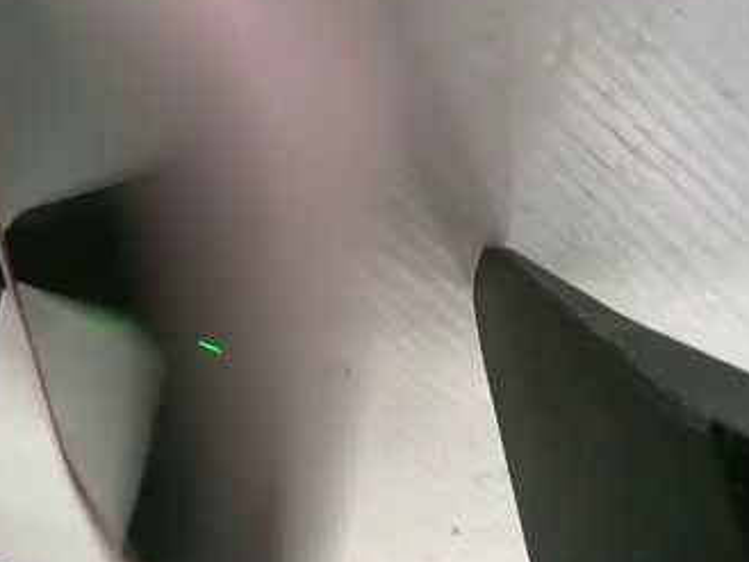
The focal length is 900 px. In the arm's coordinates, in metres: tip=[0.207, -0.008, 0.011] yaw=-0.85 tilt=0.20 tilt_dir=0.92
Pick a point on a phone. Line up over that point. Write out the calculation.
Phone: at (155, 26)
Where the gripper would land: (235, 247)
Error right in the image ≈ -0.009 m
Error up in the image ≈ 0.044 m
Image right, in the arm's axes = (cos(yaw), sin(yaw)) = (cos(-0.85), sin(-0.85)) = (0.660, -0.751)
Image up, in the arm's axes = (-sin(yaw), cos(yaw)) = (0.751, 0.660)
Move = error right · image right + error up · image up = -0.009 · (0.660, -0.751) + 0.044 · (0.751, 0.660) = (0.027, 0.036) m
Target = tip + move = (0.207, -0.008) + (0.027, 0.036) = (0.234, 0.028) m
Length of the move = √(0.027² + 0.036²) = 0.045 m
Lined up to begin with (within 0.02 m)? 0.045 ≥ 0.02, so no
